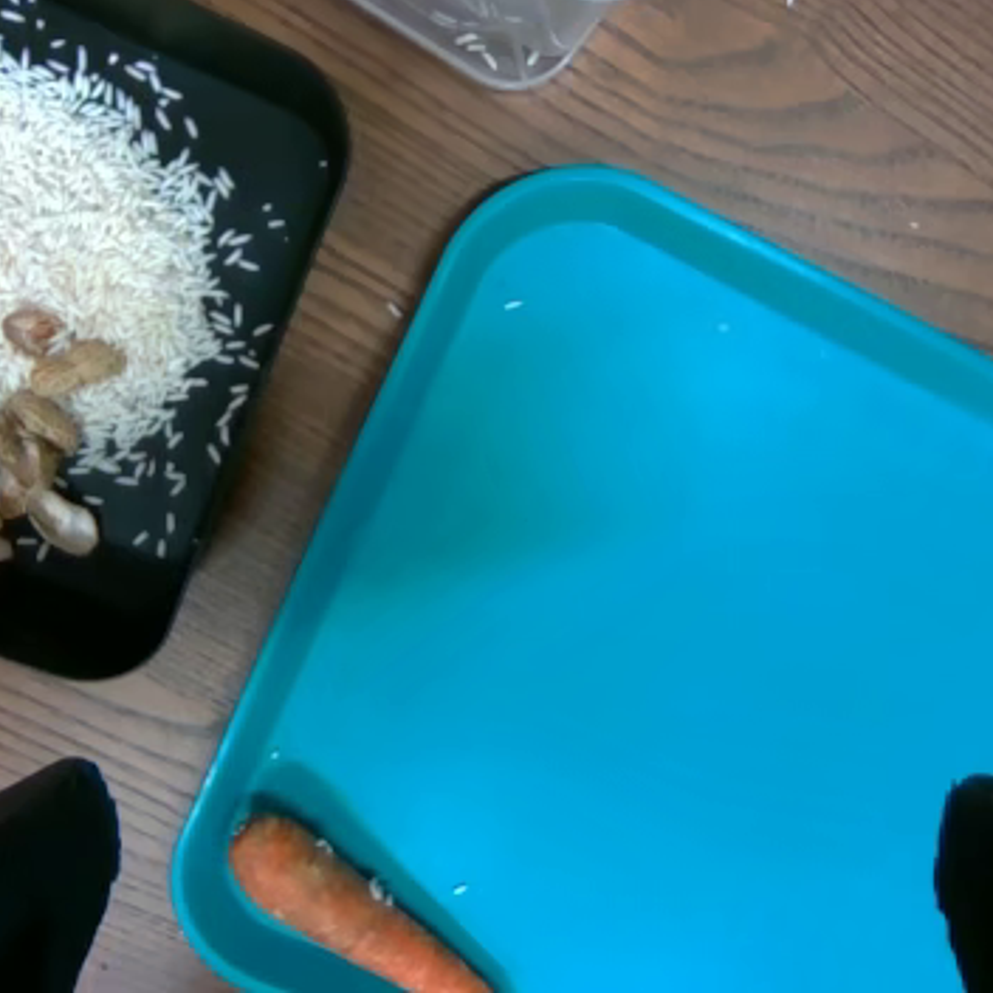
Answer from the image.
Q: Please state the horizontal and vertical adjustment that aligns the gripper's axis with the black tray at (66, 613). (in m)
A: Left: 0.146 meters; down: 0.090 meters
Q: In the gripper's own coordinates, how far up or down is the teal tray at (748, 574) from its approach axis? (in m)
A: Down: 0.094 meters
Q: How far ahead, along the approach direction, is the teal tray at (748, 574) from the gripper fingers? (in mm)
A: Roughly 201 millimeters
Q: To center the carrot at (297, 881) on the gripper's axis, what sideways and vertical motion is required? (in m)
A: Left: 0.074 meters; down: 0.169 meters
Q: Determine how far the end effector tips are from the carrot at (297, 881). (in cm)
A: Roughly 22.9 centimeters
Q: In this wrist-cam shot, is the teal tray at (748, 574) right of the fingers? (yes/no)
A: Yes
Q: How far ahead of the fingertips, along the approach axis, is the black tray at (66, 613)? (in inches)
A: Roughly 6.7 inches
